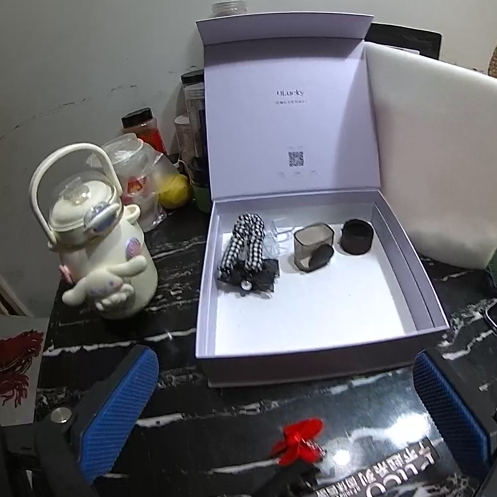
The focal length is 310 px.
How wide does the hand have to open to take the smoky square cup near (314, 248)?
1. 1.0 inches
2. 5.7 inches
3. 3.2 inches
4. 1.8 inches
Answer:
4
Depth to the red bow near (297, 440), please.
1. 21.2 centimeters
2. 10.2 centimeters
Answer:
1
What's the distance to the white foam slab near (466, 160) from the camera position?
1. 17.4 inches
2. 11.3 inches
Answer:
2
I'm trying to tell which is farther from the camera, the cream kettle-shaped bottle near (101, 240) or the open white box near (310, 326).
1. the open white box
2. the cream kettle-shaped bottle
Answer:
1
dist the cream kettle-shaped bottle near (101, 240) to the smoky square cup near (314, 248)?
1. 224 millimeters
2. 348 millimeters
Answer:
1
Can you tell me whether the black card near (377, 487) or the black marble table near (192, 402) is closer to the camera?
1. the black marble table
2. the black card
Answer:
2
